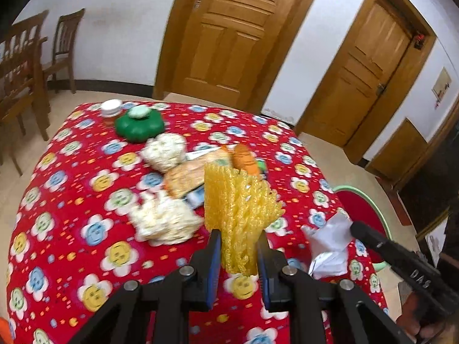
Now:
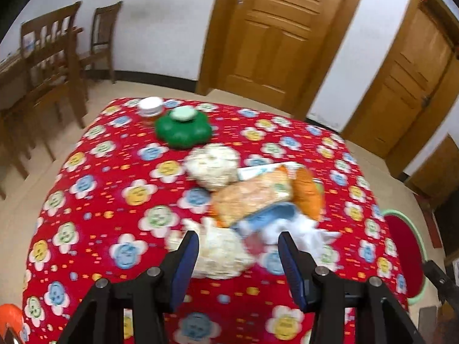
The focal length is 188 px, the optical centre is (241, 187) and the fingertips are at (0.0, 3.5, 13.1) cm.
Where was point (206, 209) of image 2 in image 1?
[160, 188]
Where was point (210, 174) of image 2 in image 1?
[162, 157]
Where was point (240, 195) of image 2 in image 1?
[188, 172]
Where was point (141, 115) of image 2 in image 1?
[103, 116]
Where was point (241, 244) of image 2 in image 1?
[191, 211]
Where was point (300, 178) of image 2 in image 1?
[238, 152]
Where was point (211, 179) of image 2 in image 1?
[163, 161]
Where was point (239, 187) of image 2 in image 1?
[187, 165]
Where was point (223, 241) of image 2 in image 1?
[174, 210]
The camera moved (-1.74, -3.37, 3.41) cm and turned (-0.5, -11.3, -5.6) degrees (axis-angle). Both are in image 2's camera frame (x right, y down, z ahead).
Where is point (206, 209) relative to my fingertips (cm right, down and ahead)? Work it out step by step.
Same point in image 1: (160, 188)
Lens distortion: small
With the camera's turn undone = (160, 188) rotated by (0.5, 11.3, 5.6) degrees = (201, 181)
Parallax in y = 181 − 209 = -28 px
Pixels from centre = 181 − 187 = -6 px
Depth = (focal length × move down − pixels from centre × move ahead) / parallax = (188 × (-3.37) − (-6) × 3.41) / (-28) = (-633.56 − (-20.46)) / (-28) = -613.1 / (-28) = 21.9 cm
Right of the camera = (x − centre x) × depth / focal length = (206 − 241) × 21.9 / 188 = -4.1 cm
Down from the camera = (y − centre y) × depth / focal length = (209 − 187) × 21.9 / 188 = 2.6 cm
Offset = (right, down, depth) − fingertips = (-4.1, 2.6, 21.9) − (0.0, 3.5, 13.1) = (-4.1, -0.9, 8.8) cm
Between the fingers? no
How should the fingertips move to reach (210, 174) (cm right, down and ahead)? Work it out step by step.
Same point in image 1: (162, 157)
Lens distortion: too large to triangulate
Estimated depth ≈ 19.9 cm
Right of the camera = (x − centre x) × depth / focal length = (210 − 241) × 19.9 / 188 = -3.3 cm
Down from the camera = (y − centre y) × depth / focal length = (174 − 187) × 19.9 / 188 = -1.4 cm
Offset = (right, down, depth) − fingertips = (-3.3, -1.4, 19.9) − (0.0, 3.5, 13.1) = (-3.3, -4.9, 6.8) cm
Between the fingers? no
